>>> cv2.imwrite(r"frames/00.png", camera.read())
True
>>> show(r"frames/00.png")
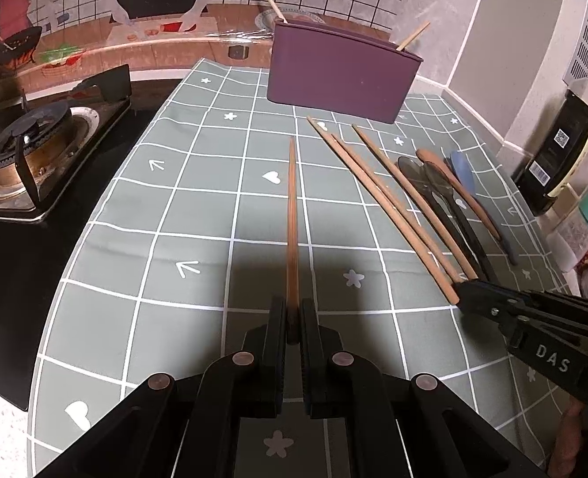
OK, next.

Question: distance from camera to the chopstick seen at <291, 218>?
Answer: Around 18.7 cm.

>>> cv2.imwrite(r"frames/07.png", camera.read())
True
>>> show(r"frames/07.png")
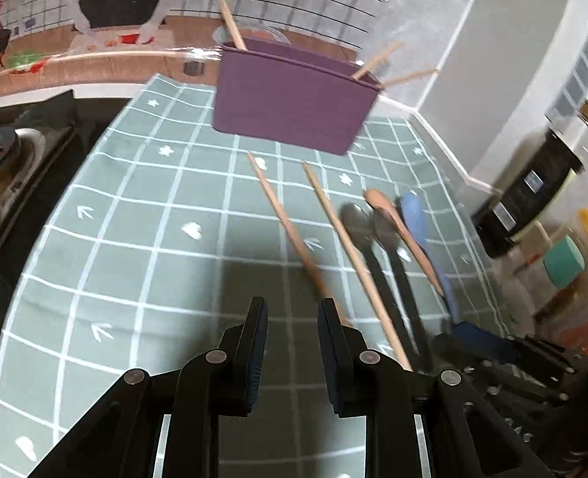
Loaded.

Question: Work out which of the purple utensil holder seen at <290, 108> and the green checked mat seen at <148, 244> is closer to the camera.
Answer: It looks like the green checked mat is nearer.

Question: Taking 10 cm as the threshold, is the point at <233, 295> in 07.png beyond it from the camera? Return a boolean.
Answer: True

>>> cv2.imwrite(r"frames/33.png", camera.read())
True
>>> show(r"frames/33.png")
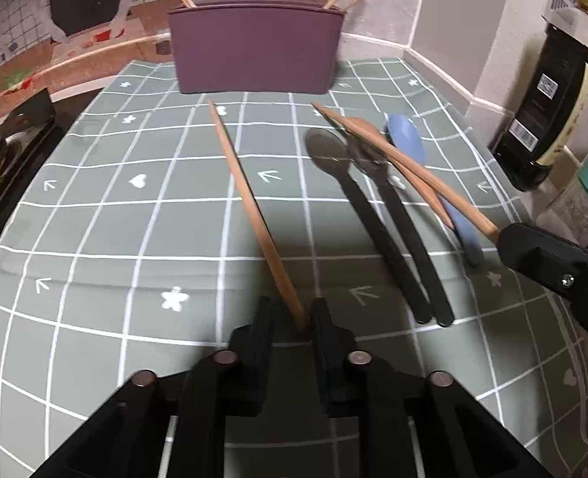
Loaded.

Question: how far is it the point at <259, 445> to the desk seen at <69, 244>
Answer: approx 16.7 cm

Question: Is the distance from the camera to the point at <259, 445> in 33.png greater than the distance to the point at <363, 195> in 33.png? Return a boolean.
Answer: False

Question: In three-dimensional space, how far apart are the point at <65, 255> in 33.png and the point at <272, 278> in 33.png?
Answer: The distance is about 14.0 cm.

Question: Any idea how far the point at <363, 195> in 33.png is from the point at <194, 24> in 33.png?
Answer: ~24.0 cm

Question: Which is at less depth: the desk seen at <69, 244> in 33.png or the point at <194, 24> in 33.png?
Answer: The desk seen at <69, 244> in 33.png is nearer.

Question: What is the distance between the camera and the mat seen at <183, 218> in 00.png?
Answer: Its depth is about 17.3 cm.

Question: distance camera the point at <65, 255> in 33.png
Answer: It's roughly 13.2 cm from the lens.

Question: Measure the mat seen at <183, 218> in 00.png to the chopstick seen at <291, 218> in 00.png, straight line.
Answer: I'd say 7.4 cm.

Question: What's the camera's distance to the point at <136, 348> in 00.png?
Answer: Maybe 11.3 cm.

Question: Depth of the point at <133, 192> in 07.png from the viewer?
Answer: I'd say 20.7 cm.

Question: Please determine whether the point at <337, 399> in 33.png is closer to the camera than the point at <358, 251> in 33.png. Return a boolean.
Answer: True

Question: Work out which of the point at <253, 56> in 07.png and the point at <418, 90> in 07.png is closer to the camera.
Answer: The point at <253, 56> in 07.png is closer.

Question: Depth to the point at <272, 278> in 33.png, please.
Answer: I'd estimate 14.0 cm.

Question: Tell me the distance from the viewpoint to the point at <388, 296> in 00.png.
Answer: Its depth is about 16.2 cm.

